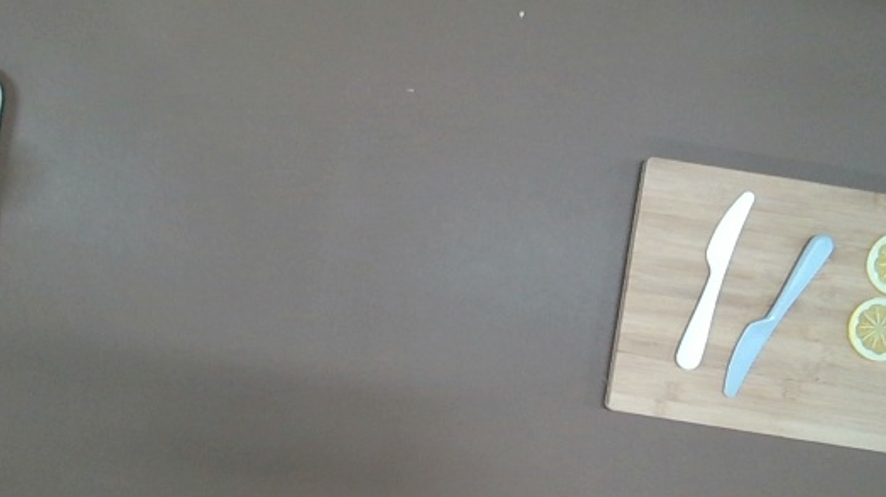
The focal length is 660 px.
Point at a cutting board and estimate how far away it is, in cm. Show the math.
Pixel: (809, 387)
Endpoints: (780, 434), (819, 185)
Size in the image = √((819 - 780)² + (434 - 185)²) = 252 px
True size ≈ 23.4 cm
Distance from the camera = focal length · true size / size in the image = 660 · 23.4 / 252 = 61.3 cm
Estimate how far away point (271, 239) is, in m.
0.62
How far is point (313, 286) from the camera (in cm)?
62.2
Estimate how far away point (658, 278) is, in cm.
60.5
